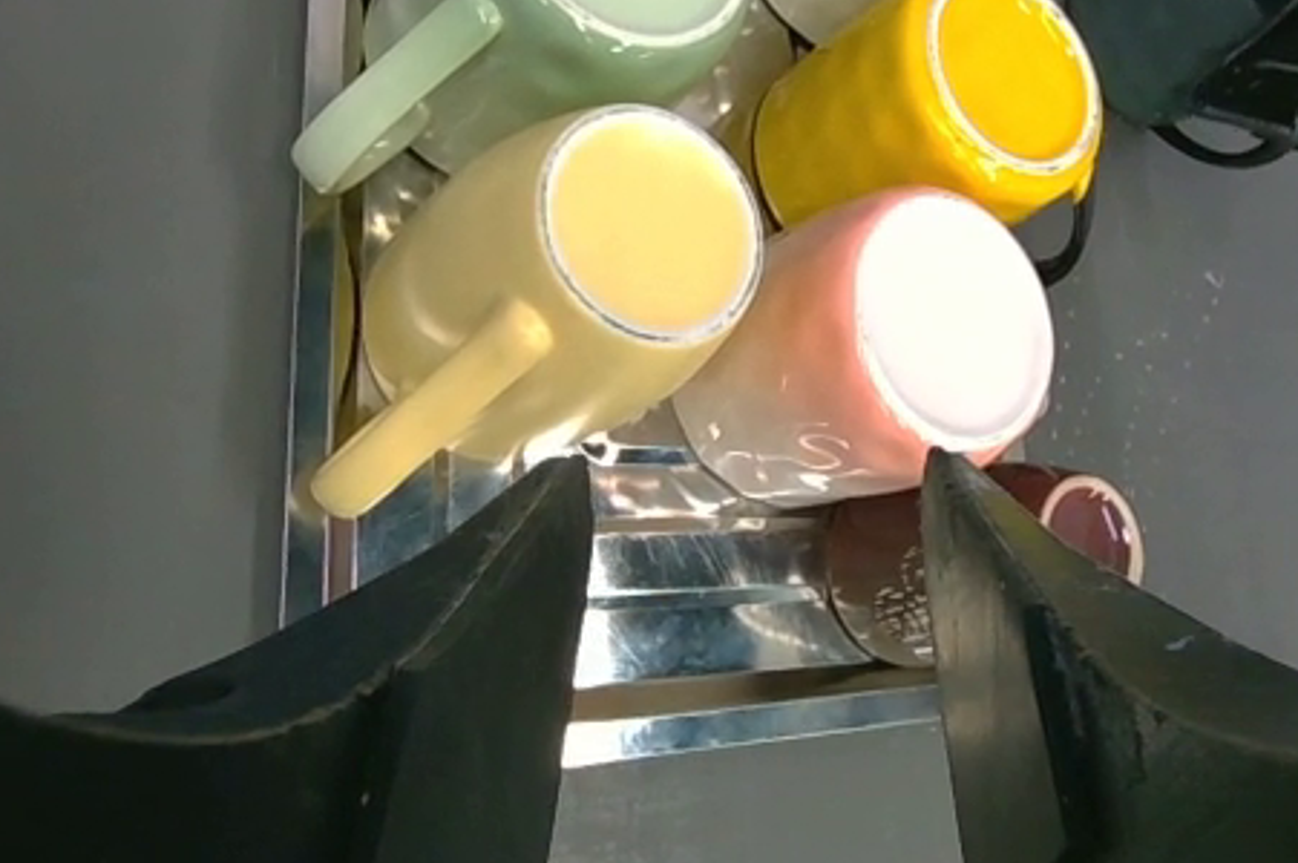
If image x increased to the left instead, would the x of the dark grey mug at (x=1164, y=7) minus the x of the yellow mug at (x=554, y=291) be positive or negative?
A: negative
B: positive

A: negative

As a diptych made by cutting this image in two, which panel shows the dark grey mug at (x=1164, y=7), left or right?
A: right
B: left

A: right

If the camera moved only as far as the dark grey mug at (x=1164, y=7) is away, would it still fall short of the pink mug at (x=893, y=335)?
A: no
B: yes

A: no

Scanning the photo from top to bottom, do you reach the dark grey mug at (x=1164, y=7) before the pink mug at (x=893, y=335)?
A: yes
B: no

A: yes

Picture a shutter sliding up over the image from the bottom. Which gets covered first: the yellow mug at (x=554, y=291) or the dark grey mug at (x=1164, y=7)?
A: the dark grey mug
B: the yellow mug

B: the yellow mug

